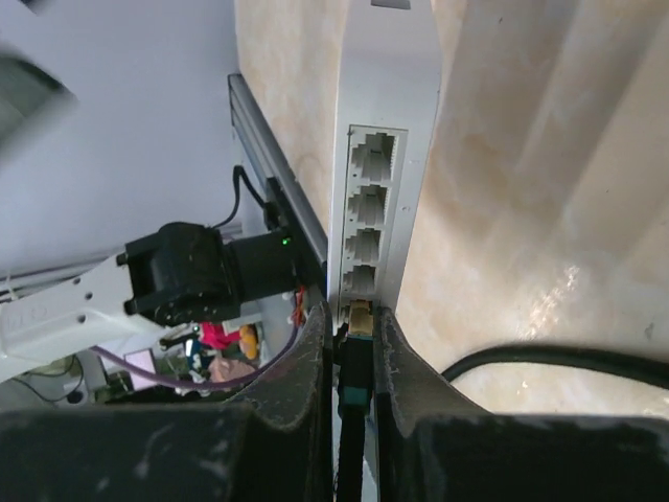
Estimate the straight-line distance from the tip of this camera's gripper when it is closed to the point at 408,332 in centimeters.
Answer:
13.2

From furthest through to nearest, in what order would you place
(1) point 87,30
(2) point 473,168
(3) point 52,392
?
1. (3) point 52,392
2. (1) point 87,30
3. (2) point 473,168

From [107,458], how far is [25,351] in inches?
17.50

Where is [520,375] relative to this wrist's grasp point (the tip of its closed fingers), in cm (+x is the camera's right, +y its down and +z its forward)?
(6.7, 2.9, 2.9)

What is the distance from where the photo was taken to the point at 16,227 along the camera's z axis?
2.199 feet

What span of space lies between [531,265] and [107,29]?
573 mm

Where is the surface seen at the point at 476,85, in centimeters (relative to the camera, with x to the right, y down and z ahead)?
(5.3, -6.2, 16.4)

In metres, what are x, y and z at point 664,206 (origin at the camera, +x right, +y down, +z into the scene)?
(0.083, -0.011, 0.107)

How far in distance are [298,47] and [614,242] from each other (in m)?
0.285

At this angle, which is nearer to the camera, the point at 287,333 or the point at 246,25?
the point at 246,25

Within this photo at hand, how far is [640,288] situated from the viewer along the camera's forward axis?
11.8cm

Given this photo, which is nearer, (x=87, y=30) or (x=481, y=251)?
(x=481, y=251)

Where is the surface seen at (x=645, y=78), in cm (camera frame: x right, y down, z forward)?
(7.6, -4.2, 10.4)

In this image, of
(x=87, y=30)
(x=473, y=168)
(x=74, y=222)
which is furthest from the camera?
(x=74, y=222)

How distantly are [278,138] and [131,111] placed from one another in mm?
273

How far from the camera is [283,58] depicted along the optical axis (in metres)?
0.385

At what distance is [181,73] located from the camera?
608 mm

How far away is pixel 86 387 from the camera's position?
2.666 feet

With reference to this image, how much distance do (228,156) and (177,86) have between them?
0.437 ft

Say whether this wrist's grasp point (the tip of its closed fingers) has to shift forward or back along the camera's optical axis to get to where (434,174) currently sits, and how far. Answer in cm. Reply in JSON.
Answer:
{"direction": "forward", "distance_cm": 5.6}

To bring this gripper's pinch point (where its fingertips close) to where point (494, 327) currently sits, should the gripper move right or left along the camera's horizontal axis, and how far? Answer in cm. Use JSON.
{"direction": "right", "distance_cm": 6.0}

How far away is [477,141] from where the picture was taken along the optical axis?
0.559ft

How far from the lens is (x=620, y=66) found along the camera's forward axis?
110mm

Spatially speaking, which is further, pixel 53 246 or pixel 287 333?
pixel 53 246

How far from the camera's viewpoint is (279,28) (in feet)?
1.226

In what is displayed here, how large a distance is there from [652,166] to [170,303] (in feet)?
1.187

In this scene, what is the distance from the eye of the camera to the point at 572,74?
0.124 m
